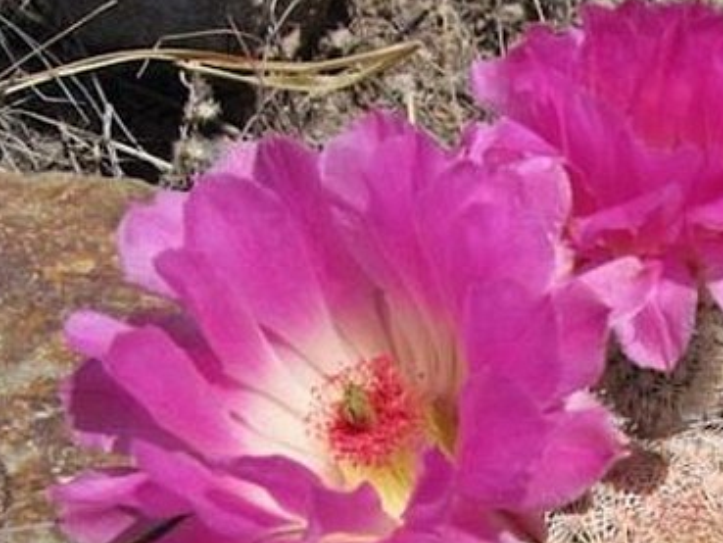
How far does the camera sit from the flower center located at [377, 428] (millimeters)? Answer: About 370 millimeters
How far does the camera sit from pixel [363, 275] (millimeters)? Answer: About 363 millimeters
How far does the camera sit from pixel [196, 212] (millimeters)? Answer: About 345 millimeters
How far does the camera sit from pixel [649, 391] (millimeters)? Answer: About 389 millimeters
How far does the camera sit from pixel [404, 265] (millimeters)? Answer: About 351 millimeters
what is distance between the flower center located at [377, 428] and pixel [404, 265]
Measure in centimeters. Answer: About 3.1 centimeters
